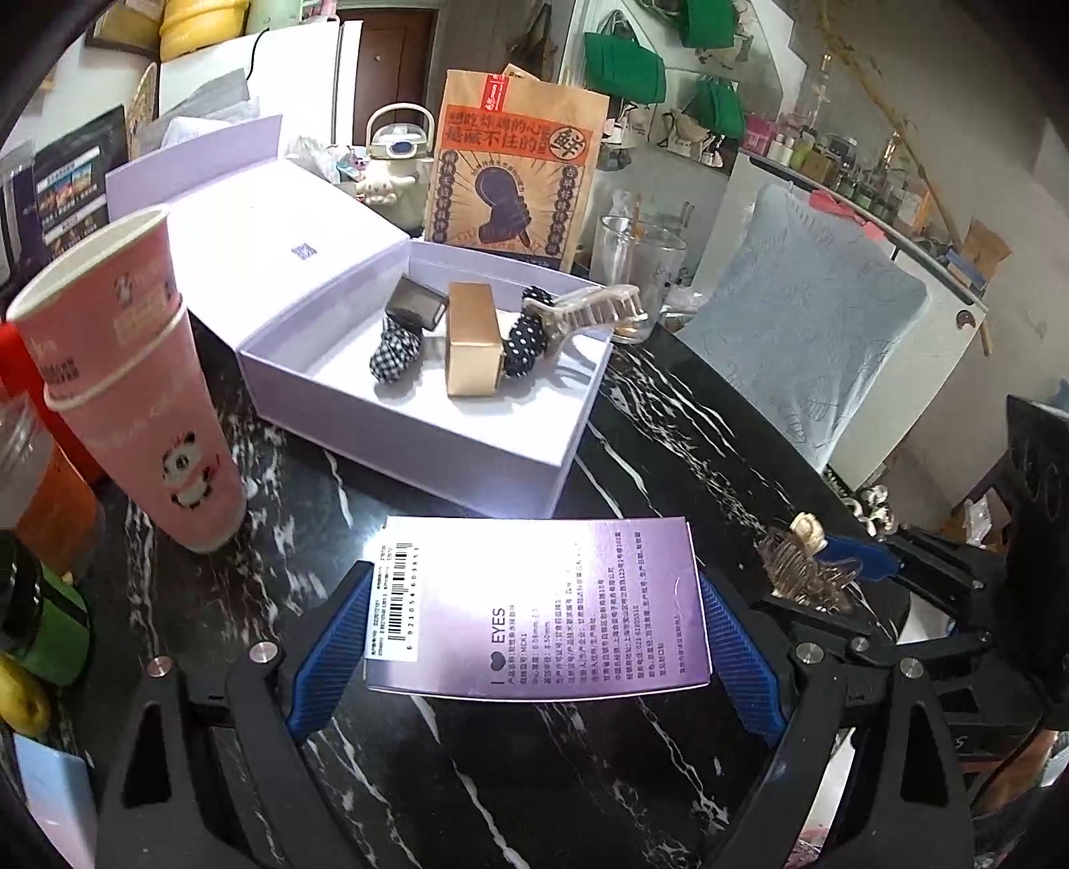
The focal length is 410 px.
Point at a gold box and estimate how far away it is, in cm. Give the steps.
Position in the image: (473, 348)
Opposite edges: (446, 340), (502, 340)
Span in pixels = 502 - 446 = 56 px
Physical span ≈ 3.7 cm
Distance from the camera = focal length × physical span / span in pixels = 410 × 3.7 / 56 = 27.1 cm
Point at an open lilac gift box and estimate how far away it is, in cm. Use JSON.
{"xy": [428, 462], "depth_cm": 21.8}
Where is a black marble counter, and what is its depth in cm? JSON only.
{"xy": [669, 482], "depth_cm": 27.3}
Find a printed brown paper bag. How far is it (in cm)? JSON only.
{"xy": [518, 174], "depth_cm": 31.9}
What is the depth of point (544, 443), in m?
0.28
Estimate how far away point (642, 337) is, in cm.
37.9
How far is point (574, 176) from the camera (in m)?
0.32
